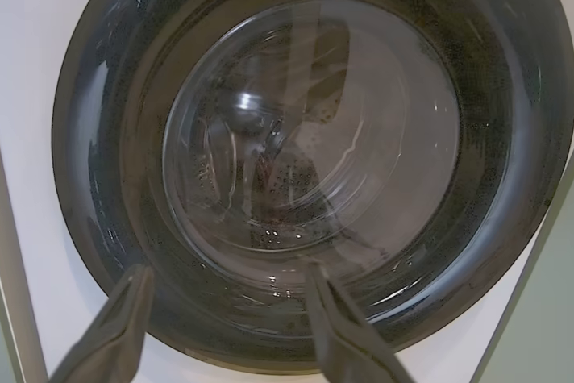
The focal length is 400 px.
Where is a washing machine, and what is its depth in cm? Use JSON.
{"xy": [286, 101], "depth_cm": 38.7}
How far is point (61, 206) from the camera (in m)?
0.360
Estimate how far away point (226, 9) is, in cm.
32.5
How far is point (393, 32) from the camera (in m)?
0.353
